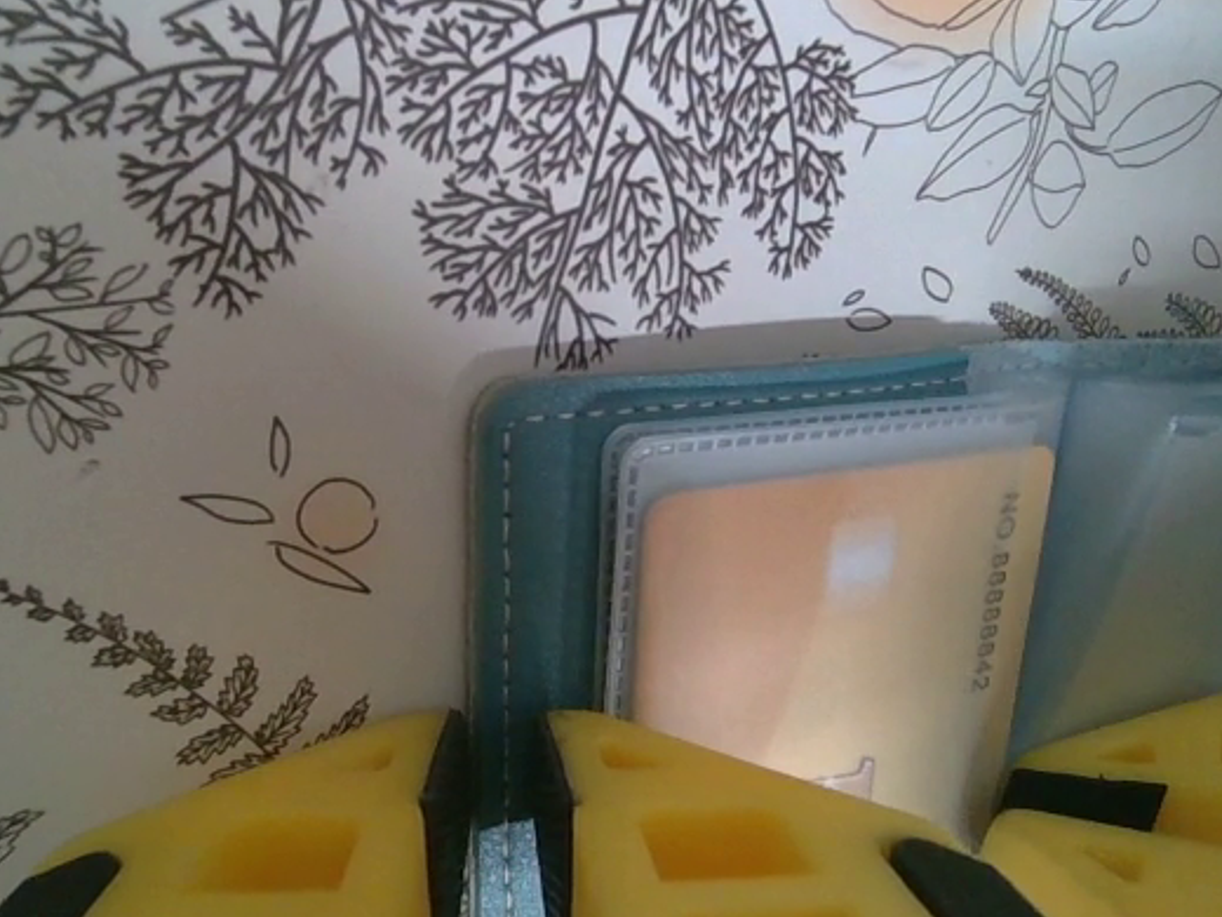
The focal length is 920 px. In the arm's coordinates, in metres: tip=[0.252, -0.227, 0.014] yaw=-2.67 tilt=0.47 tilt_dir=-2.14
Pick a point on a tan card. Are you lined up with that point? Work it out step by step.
Tan card: pixel (833, 619)
Spot straight below the gripper: (505, 750)
Gap right in the image ≈ 0.037 m
Gap up in the image ≈ 0.010 m
Image right, in the arm's axes = (cos(yaw), sin(yaw)) = (cos(-2.67), sin(-2.67)) = (-0.891, -0.454)
Image up, in the arm's axes = (-sin(yaw), cos(yaw)) = (0.454, -0.891)
Move = gap right × image right + gap up × image up = 0.037 × (-0.891, -0.454) + 0.010 × (0.454, -0.891) = (-0.028, -0.026) m
Target = tip + move = (0.252, -0.227) + (-0.028, -0.026) = (0.224, -0.253) m
Length of the move = √((-0.028)² + (-0.026)²) = 0.038 m
Lined up (within 0.02 m)? 0.038 ≥ 0.02, so no
